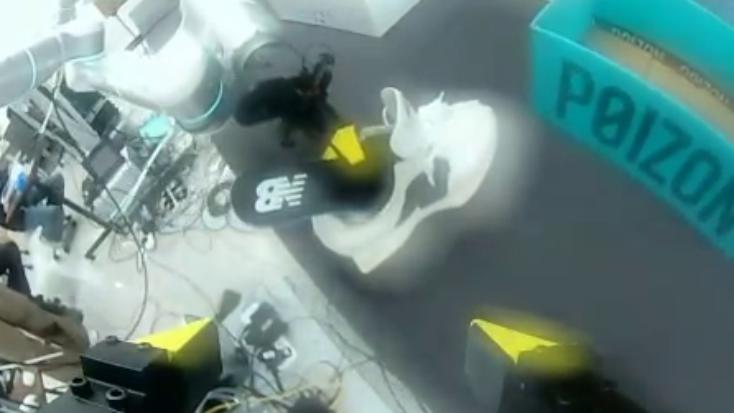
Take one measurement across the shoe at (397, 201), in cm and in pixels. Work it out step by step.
Real size: about 24.7 cm
Edge pixels: (360, 271), (450, 104)
Size in the image = sqrt((450 - 360)^2 + (271 - 104)^2) = 190 px
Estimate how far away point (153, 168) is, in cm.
195.5
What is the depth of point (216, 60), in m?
0.424
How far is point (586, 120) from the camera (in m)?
0.372
